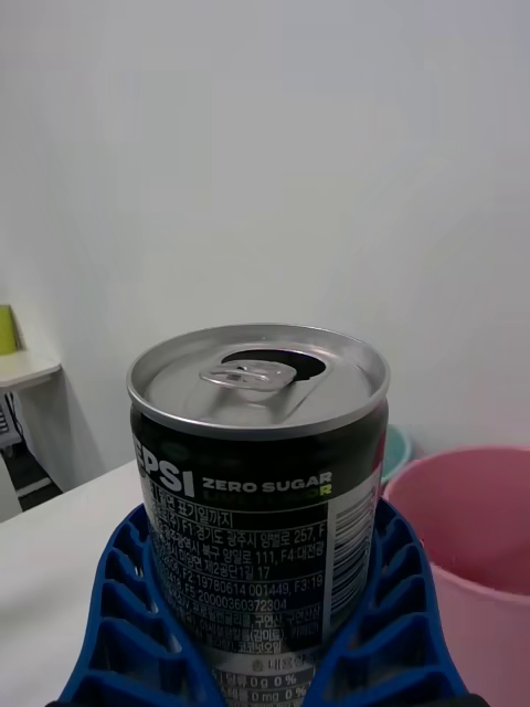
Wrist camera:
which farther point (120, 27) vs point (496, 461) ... point (120, 27)
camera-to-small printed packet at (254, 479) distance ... not in view
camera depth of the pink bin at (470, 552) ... 37.9 centimetres
